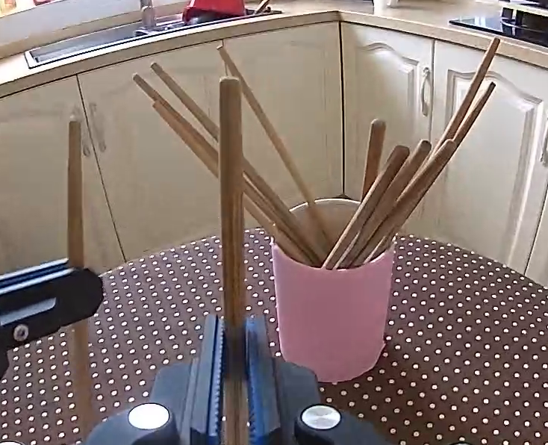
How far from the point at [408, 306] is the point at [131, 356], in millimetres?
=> ~240 millimetres
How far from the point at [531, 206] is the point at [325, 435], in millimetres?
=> ~1186 millimetres
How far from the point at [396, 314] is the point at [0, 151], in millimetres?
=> ~1070 millimetres
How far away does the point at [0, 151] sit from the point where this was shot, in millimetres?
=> ~1028 millimetres
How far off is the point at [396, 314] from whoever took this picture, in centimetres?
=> ~38 centimetres
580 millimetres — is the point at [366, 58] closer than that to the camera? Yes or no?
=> No
